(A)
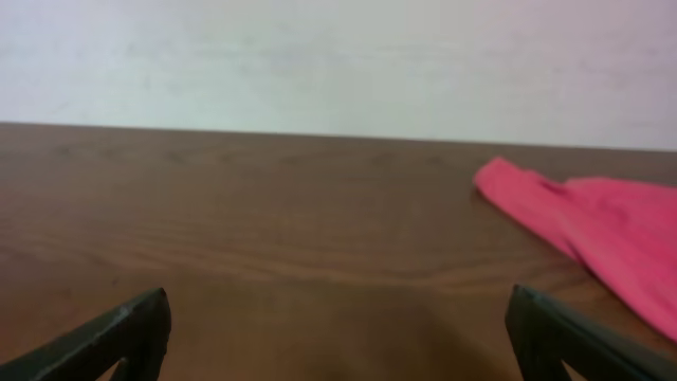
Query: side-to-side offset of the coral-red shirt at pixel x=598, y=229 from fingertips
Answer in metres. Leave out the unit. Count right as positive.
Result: +0.279
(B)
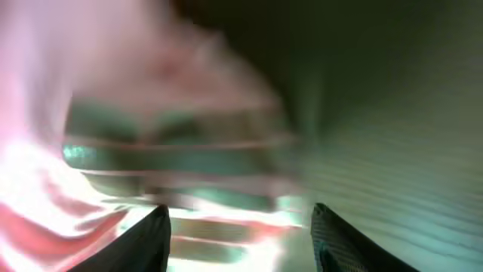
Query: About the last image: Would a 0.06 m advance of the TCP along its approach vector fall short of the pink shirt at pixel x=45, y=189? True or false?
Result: false
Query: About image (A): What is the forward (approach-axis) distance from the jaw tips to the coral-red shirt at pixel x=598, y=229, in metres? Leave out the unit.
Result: 0.243
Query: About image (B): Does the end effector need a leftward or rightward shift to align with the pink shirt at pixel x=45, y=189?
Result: left
